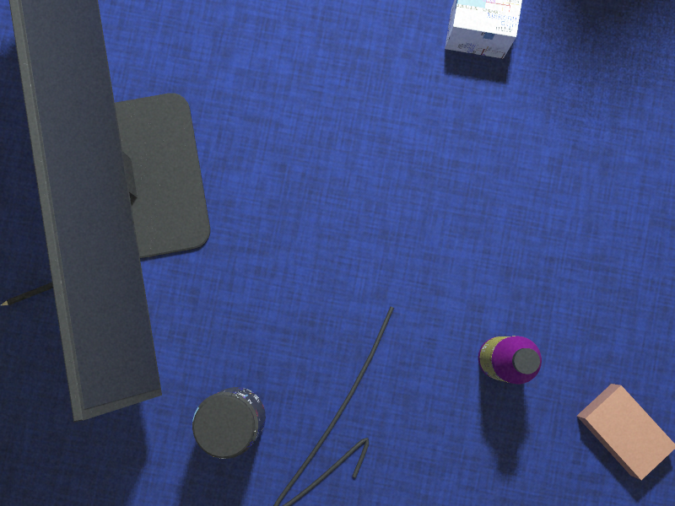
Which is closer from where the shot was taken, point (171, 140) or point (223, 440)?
point (223, 440)

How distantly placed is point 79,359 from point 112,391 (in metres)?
0.104

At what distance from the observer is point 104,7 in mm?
1310

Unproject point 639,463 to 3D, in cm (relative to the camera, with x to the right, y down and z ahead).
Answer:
(39.3, 27.4, 121.0)

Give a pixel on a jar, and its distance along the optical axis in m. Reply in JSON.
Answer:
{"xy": [229, 422], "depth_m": 1.109}

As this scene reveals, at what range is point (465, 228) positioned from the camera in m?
1.282

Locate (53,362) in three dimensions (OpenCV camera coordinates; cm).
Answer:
(-38.5, 14.8, 126.3)

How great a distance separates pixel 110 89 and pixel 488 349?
0.582m

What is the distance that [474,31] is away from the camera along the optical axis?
1217 mm

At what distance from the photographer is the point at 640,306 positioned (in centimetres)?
127.3

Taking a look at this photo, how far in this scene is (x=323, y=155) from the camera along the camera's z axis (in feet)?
4.236

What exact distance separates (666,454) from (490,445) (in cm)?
22.7

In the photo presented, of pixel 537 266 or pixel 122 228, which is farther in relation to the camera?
pixel 537 266

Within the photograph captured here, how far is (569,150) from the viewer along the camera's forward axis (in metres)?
1.293

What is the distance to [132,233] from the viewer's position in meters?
1.145

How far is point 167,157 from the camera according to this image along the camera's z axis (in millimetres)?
1280

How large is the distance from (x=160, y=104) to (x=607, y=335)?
2.262 ft
